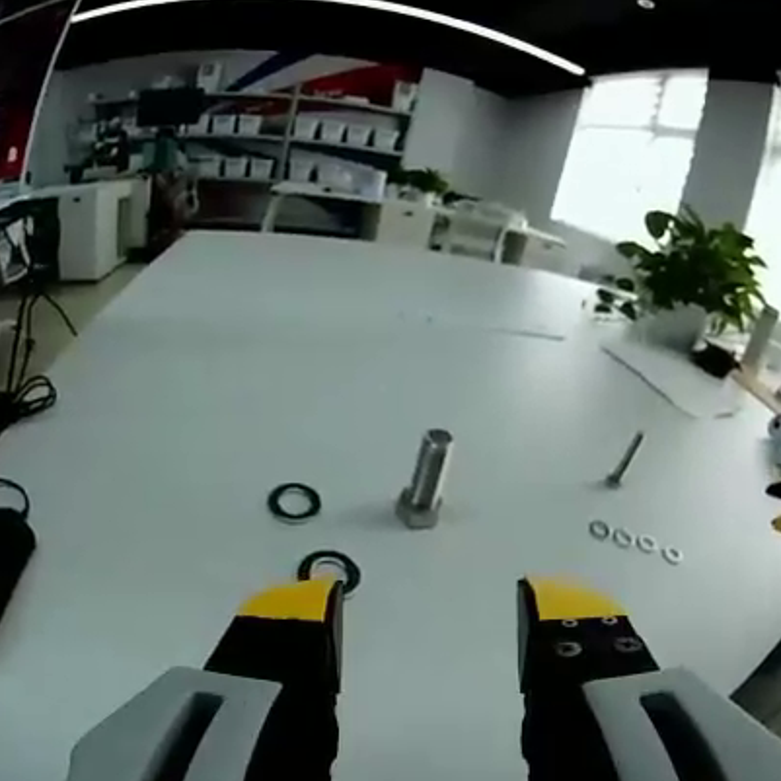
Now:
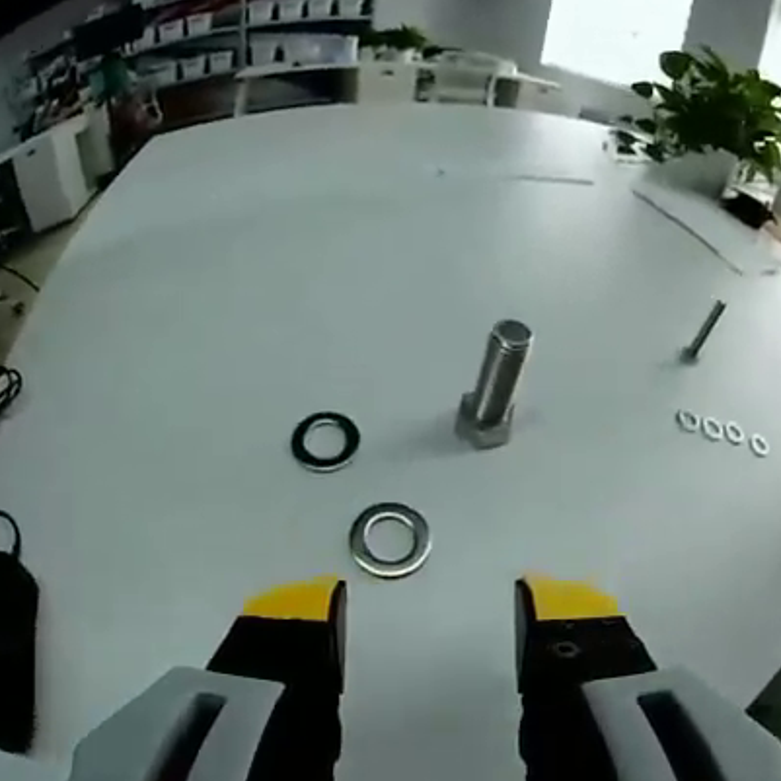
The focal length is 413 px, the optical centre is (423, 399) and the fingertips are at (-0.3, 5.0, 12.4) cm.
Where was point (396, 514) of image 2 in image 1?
[337, 560]
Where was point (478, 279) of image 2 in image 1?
[438, 409]
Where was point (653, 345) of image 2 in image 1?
[581, 470]
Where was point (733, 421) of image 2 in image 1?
[647, 534]
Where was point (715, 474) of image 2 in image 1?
[624, 574]
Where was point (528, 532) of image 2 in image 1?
[451, 596]
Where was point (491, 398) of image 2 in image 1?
[423, 489]
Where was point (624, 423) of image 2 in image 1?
[539, 526]
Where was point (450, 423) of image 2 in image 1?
[392, 507]
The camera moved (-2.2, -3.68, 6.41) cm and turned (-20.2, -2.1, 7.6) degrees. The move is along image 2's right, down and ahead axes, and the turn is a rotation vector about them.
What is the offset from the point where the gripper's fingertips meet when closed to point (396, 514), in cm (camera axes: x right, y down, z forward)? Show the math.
Match in image 1: (337, 560)
Lens distortion: too large to triangulate
Depth ≈ 18.7 cm
Right of the camera ≈ -1.2 cm
Down from the camera ≈ 5.4 cm
Offset = (right, down, depth) − fingertips = (-1.2, 5.4, 18.7) − (-0.3, 5.0, 12.4) = (-0.9, 0.4, 6.3) cm
Between the fingers? no
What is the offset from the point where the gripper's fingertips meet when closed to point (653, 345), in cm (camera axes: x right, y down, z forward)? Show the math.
Match in image 1: (581, 470)
Lens distortion: too large to triangulate
Depth ≈ 29.0 cm
Right of the camera ≈ 18.3 cm
Down from the camera ≈ -4.3 cm
Offset = (right, down, depth) − fingertips = (18.3, -4.3, 29.0) − (-0.3, 5.0, 12.4) = (18.6, -9.3, 16.6) cm
Between the fingers? no
